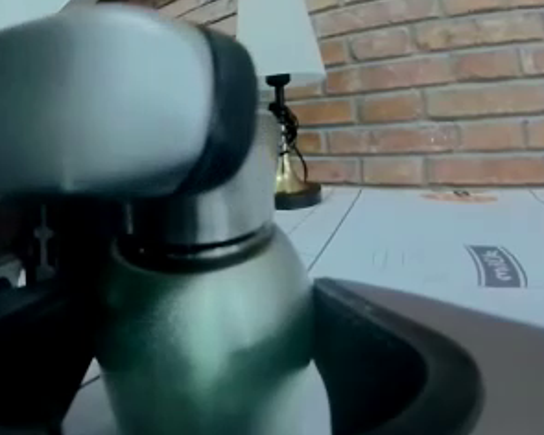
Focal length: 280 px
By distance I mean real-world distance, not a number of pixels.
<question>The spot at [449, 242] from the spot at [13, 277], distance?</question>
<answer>37.0 centimeters</answer>
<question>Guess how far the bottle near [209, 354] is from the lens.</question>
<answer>6.7 centimeters</answer>
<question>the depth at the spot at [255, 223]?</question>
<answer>7.0 centimeters</answer>
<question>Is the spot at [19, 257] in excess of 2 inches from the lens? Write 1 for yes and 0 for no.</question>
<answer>1</answer>
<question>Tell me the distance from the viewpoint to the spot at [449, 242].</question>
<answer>30.6 centimeters</answer>
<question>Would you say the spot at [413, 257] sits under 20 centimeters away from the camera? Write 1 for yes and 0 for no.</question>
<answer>0</answer>
